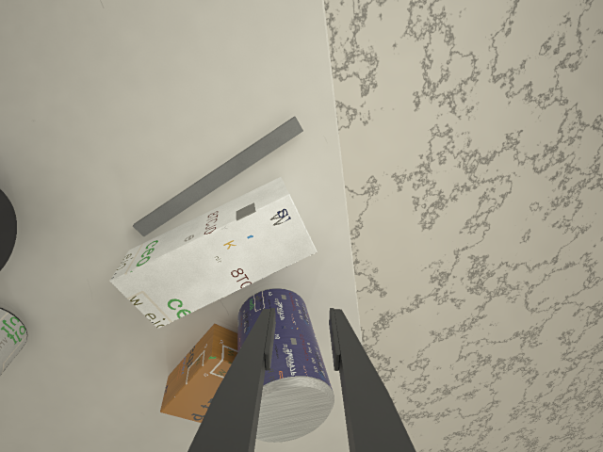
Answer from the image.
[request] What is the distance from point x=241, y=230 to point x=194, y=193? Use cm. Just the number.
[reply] 5.6
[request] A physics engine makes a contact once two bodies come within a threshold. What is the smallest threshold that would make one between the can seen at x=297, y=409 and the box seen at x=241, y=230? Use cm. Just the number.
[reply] 4.1
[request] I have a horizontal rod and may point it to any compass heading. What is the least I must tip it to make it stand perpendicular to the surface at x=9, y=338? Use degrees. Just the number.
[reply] 0
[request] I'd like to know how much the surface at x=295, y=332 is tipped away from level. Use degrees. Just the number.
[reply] 90
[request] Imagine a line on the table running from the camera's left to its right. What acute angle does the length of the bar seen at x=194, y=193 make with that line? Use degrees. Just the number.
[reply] 31
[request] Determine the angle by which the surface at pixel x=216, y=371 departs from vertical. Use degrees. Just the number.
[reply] 90
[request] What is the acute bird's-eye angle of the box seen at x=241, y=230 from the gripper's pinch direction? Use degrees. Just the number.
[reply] 23
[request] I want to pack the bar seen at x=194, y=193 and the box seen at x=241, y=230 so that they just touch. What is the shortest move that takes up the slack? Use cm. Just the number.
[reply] 0.6
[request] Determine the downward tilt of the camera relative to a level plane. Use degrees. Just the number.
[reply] 61
